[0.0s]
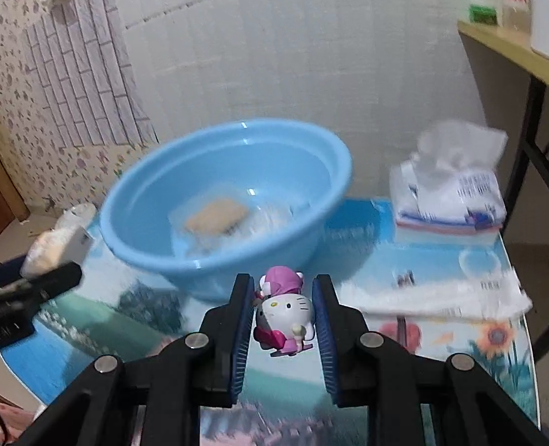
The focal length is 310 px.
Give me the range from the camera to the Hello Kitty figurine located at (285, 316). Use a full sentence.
The depth at the Hello Kitty figurine located at (285, 316) is 0.107 metres.
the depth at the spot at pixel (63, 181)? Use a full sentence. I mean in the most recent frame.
From the lens, the spot at pixel (63, 181) is about 1.306 metres away.
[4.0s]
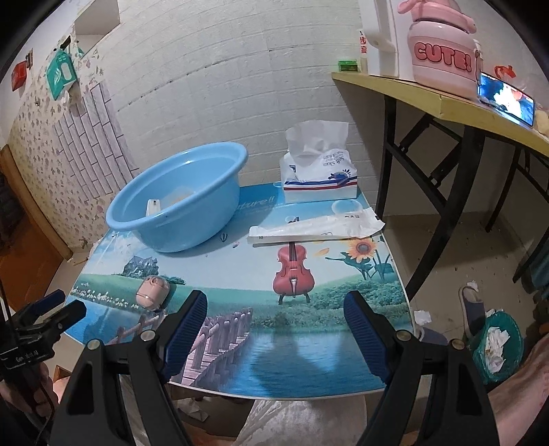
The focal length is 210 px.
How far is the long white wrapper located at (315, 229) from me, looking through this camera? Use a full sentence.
By my estimate, the long white wrapper located at (315, 229) is 0.267 metres from the camera.
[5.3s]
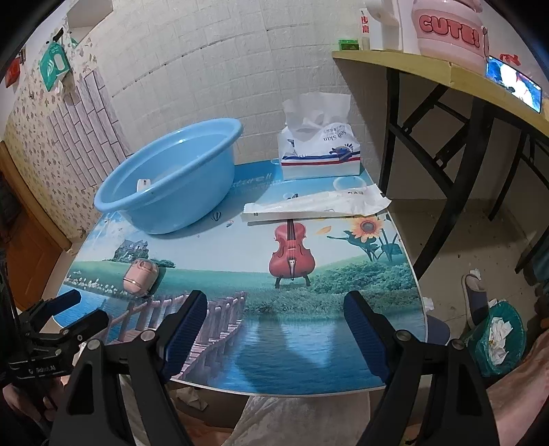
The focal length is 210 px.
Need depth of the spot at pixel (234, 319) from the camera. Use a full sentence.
Relative to the camera, the spot at pixel (234, 319) sits at a depth of 0.177 metres.
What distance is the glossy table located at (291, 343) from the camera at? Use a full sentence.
The z-distance from the camera to the glossy table located at (291, 343) is 0.154 metres.
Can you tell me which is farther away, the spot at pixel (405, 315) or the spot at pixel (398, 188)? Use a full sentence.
Of the spot at pixel (405, 315) and the spot at pixel (398, 188), the camera is farther from the spot at pixel (398, 188).
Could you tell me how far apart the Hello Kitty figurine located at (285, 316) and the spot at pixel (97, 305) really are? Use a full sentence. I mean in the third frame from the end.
The distance of the Hello Kitty figurine located at (285, 316) from the spot at pixel (97, 305) is about 0.292 metres.
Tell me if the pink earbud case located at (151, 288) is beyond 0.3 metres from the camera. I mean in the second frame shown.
No.
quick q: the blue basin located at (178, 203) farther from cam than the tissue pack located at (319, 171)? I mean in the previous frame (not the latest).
No.
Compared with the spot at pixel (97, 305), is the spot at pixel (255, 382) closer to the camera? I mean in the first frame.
Yes.
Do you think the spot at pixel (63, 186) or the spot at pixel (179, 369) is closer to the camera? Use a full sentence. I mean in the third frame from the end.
Between the spot at pixel (179, 369) and the spot at pixel (63, 186), the nearer to the camera turns out to be the spot at pixel (179, 369).
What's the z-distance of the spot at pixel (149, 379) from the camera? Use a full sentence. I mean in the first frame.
The spot at pixel (149, 379) is at a depth of 0.068 metres.
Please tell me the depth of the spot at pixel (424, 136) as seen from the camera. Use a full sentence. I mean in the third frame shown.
The depth of the spot at pixel (424, 136) is 0.598 metres.
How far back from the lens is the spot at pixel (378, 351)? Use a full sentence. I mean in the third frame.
The camera is separated from the spot at pixel (378, 351) by 0.067 metres.
